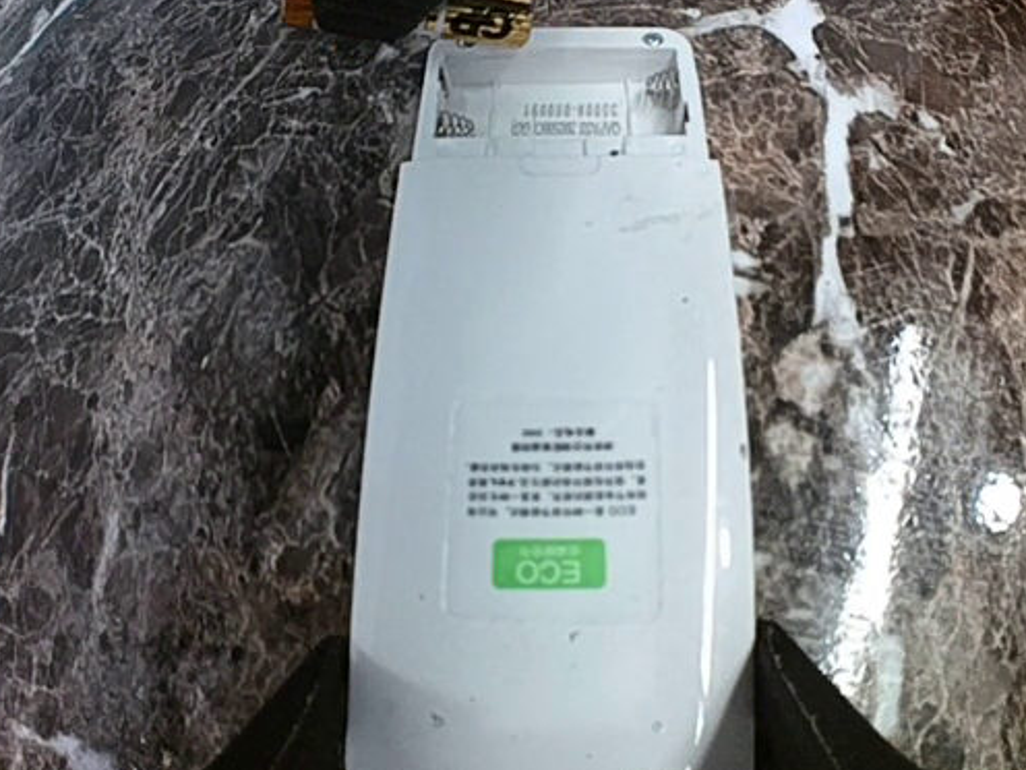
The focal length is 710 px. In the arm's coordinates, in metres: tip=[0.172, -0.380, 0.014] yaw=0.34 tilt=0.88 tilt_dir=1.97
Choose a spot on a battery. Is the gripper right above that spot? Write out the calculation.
Battery: pixel (480, 15)
Going straight down, the gripper lands at: (551, 666)
Gap right in the picture ~ -0.008 m
Gap up in the picture ~ 0.103 m
Picture right, in the arm's axes = (cos(yaw), sin(yaw)) = (cos(0.34), sin(0.34)) = (0.943, 0.333)
Picture up, in the arm's axes = (-sin(yaw), cos(yaw)) = (-0.333, 0.943)
Move = gap right * picture right + gap up * picture up = -0.008 * (0.943, 0.333) + 0.103 * (-0.333, 0.943) = (-0.042, 0.094) m
New position = tip + move = (0.172, -0.380) + (-0.042, 0.094) = (0.130, -0.286) m
Distance to move = sqrt((-0.042)**2 + 0.094**2) = 0.103 m
Lined up (within 0.02 m)? 0.103 >= 0.02, so no
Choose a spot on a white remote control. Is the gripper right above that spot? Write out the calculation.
White remote control: pixel (549, 475)
Going straight down, the gripper lands at: (551, 666)
Gap right in the picture ~ 0.001 m
Gap up in the picture ~ 0.027 m
Picture right, in the arm's axes = (cos(yaw), sin(yaw)) = (cos(0.34), sin(0.34)) = (0.943, 0.333)
Picture up, in the arm's axes = (-sin(yaw), cos(yaw)) = (-0.333, 0.943)
Move = gap right * picture right + gap up * picture up = 0.001 * (0.943, 0.333) + 0.027 * (-0.333, 0.943) = (-0.008, 0.026) m
New position = tip + move = (0.172, -0.380) + (-0.008, 0.026) = (0.164, -0.354) m
Distance to move = sqrt((-0.008)**2 + 0.026**2) = 0.027 m
Lined up (within 0.02 m)? 0.027 >= 0.02, so no
